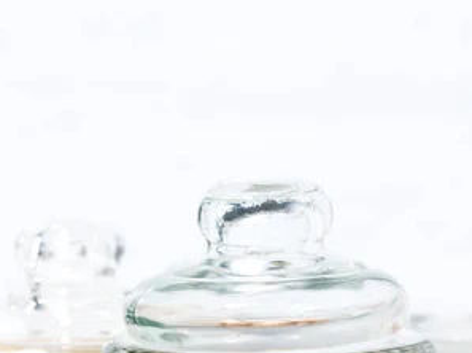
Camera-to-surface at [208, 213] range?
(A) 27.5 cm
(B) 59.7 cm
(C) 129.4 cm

(B) 59.7 cm

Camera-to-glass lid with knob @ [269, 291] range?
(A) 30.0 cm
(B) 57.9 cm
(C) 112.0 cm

(B) 57.9 cm

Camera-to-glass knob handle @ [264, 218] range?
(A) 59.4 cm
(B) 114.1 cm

(A) 59.4 cm

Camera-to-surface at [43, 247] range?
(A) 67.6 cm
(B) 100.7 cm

(A) 67.6 cm

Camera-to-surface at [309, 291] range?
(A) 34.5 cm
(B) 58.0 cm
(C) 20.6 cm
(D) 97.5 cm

(B) 58.0 cm

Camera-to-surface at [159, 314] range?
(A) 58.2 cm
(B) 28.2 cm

(A) 58.2 cm

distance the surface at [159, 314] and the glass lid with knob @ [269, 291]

2.5 cm

